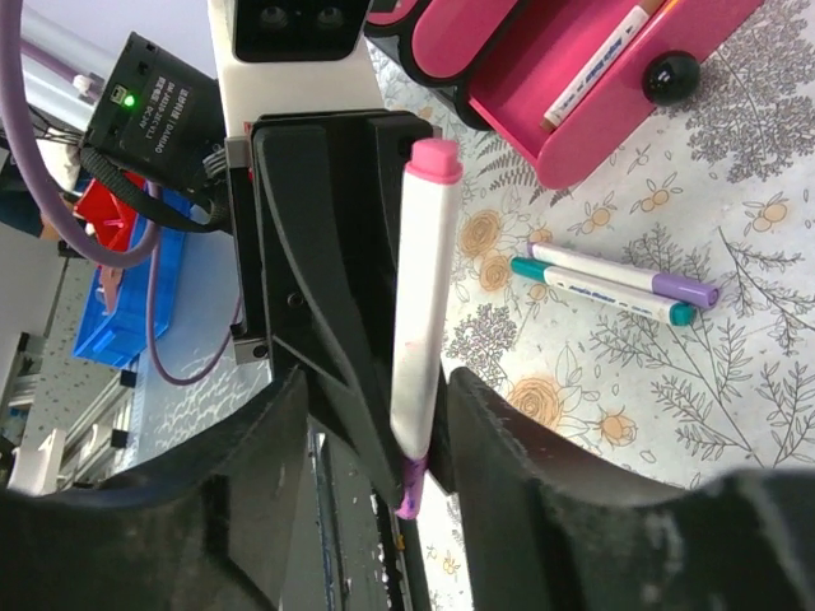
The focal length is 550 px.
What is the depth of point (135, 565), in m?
0.052
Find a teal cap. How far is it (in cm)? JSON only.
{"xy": [530, 267], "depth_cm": 36.3}
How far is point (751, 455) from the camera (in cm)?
24.6
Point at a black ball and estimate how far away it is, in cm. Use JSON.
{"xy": [673, 73], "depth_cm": 30.4}
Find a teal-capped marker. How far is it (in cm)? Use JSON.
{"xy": [669, 311], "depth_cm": 28.4}
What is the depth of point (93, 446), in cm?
89.8
